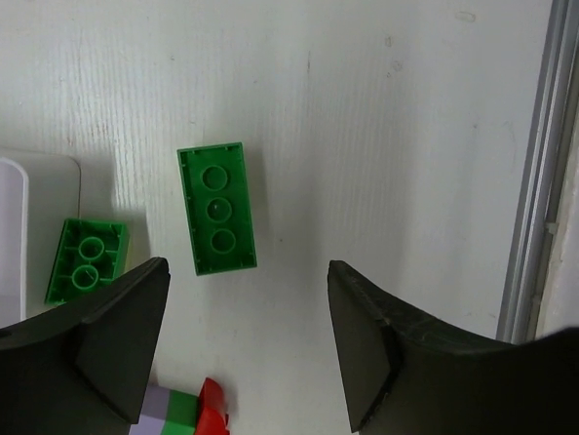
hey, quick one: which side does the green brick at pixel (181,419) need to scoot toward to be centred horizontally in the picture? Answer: Right.
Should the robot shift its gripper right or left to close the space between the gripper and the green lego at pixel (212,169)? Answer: Left.
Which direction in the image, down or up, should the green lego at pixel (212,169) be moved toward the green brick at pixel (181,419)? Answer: Down.
